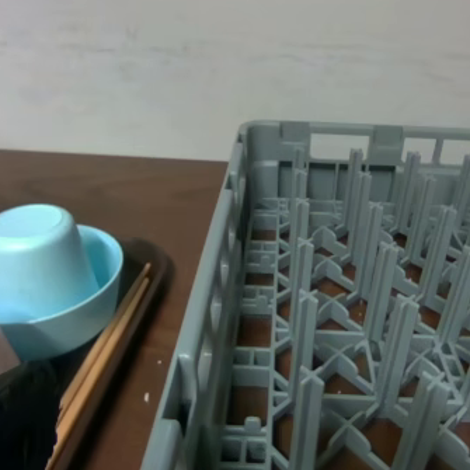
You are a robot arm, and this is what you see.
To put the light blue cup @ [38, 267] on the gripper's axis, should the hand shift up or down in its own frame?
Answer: down
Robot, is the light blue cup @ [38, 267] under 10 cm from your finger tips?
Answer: no
